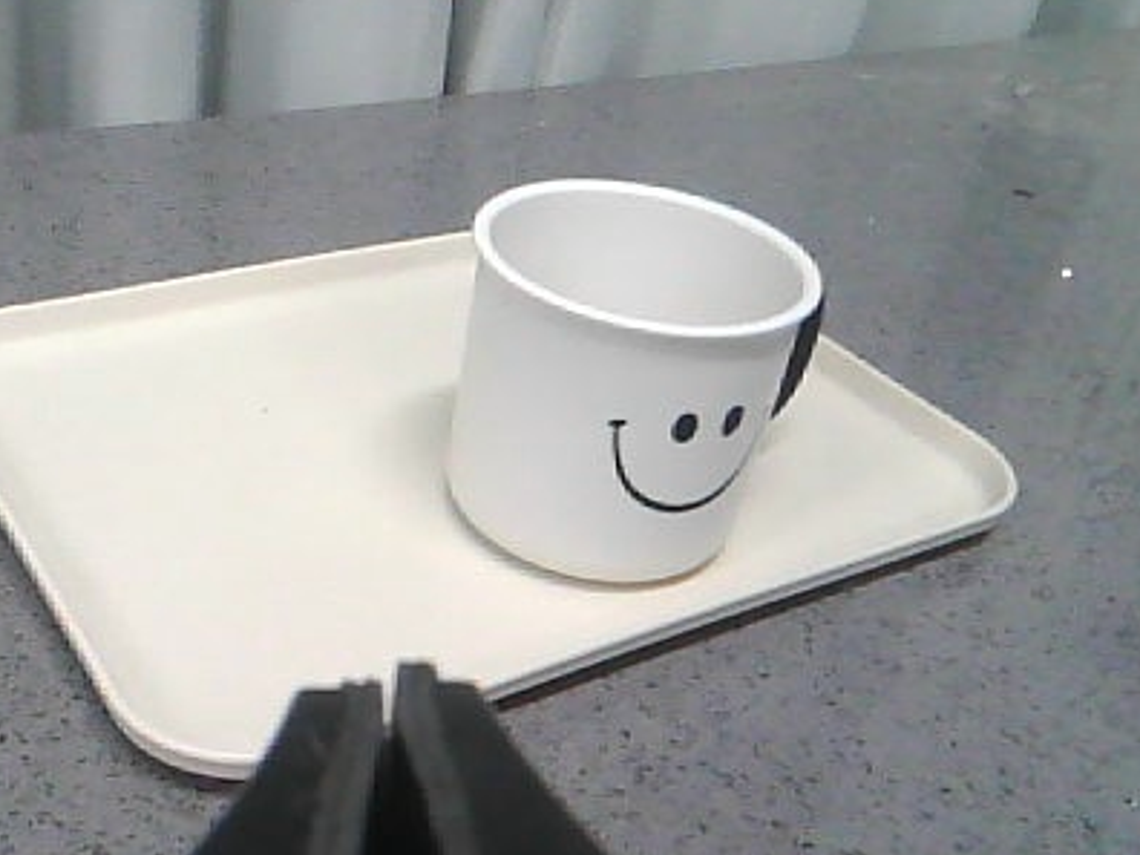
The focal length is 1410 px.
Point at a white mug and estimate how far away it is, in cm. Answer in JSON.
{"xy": [643, 326], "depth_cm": 34.2}
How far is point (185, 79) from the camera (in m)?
0.664
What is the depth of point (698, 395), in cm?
35.3
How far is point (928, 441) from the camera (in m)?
0.478
